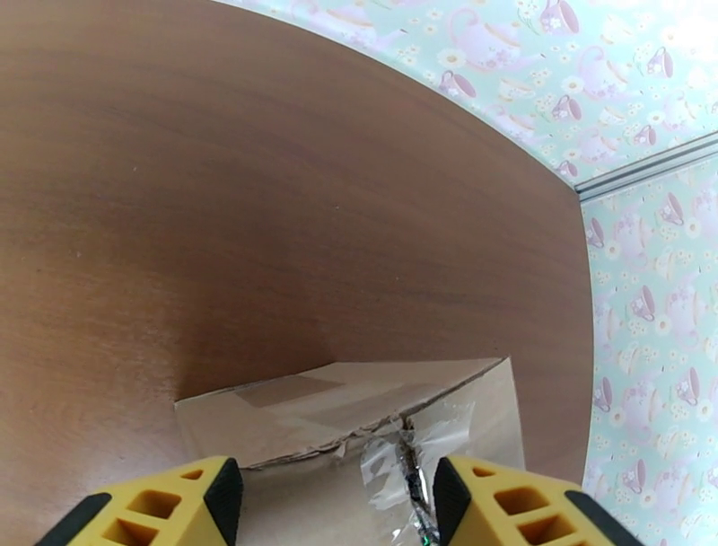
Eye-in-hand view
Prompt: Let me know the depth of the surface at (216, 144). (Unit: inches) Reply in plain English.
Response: It's 10.8 in away.

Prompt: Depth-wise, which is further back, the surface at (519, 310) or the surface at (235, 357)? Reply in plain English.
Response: Looks like the surface at (519, 310).

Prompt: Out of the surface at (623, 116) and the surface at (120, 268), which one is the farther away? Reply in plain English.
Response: The surface at (623, 116) sits farther back.

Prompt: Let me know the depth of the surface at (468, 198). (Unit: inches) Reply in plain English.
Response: 16.3 in from the camera.

